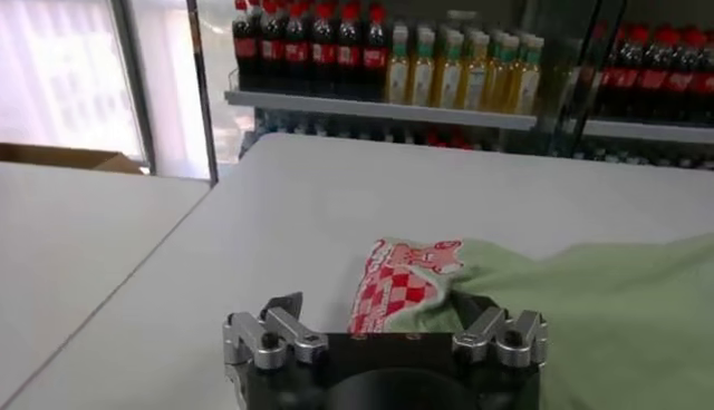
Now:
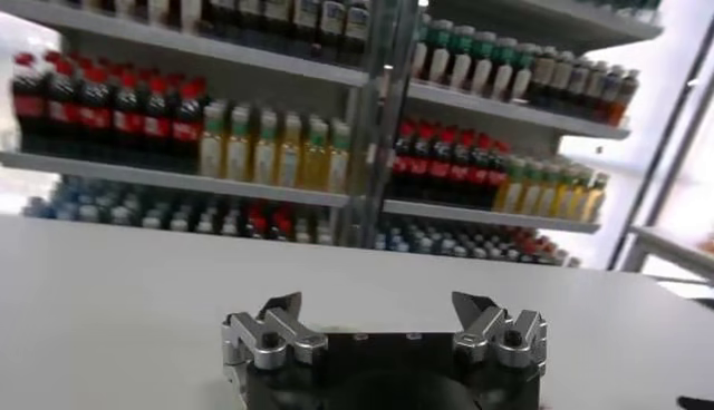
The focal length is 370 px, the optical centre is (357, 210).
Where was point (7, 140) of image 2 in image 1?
[230, 81]
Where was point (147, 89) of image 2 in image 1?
[340, 18]
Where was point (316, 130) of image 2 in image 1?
[506, 45]
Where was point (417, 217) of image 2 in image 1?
[603, 141]
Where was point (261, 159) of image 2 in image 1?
[447, 82]
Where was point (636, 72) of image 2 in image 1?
out of view
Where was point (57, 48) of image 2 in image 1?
out of view
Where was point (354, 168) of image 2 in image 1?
[547, 86]
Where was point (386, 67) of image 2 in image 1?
out of view
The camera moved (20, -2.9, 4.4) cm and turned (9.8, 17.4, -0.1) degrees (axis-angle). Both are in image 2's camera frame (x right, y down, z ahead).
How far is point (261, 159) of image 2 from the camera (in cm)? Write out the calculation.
In image 1: (447, 82)
Lens distortion: small
Without the rotation = (447, 82) rotated by (-9.8, -17.4, 0.1) degrees = (331, 152)
Shift in x = 331 - 261 = 70 px
Pixels from centre = 331 - 357 = -26 px
Depth = (focal length * move right - pixels from centre * move ahead) / shift = (370 * 20 - (-26) * 4.4) / 70 = (7400 - (-114.4)) / 70 = 7514.4 / 70 = 107.3 cm
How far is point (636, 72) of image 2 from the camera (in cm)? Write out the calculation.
In image 1: out of view, so can't triangulate
Depth ≈ 127.2 cm
